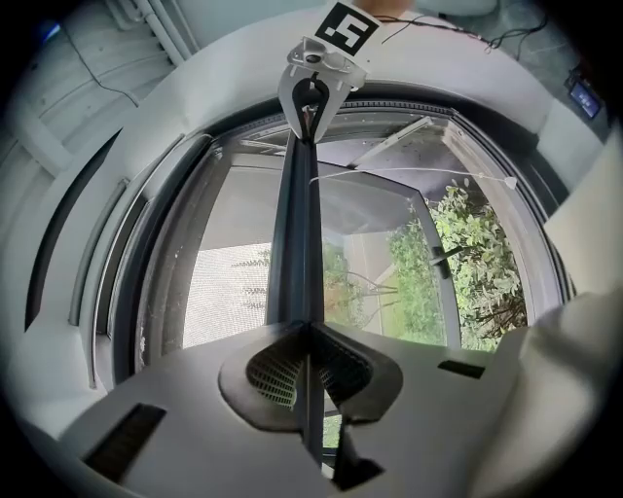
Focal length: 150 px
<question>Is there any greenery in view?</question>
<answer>Yes, outside the window.</answer>
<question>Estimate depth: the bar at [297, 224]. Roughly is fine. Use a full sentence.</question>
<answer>In camera coordinates, the bar at [297, 224] has a depth of 5 inches.</answer>
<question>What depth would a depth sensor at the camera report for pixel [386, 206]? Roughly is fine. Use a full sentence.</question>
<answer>Pixel [386, 206] is at a depth of 20 inches.</answer>
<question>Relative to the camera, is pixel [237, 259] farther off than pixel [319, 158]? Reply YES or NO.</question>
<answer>NO</answer>
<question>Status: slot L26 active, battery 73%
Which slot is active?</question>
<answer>Slot L26</answer>
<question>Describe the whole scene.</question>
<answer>A wide-angle gripper camera looks at a window with a dark vertical bar running down the middle and an opened pane on the right. Leafy plants are visible outside, and white walls surround the window. A white gripper part with a black-and-white square marker is at the top, and a pale piece with dark ribbed pads is at the bottom.</answer>
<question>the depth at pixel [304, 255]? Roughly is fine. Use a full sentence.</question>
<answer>Along the camera's viewing axis, pixel [304, 255] is 5 inches out.</answer>
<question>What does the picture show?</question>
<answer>A fisheye view from a gripper facing a dark-framed window, with green plants outside.</answer>
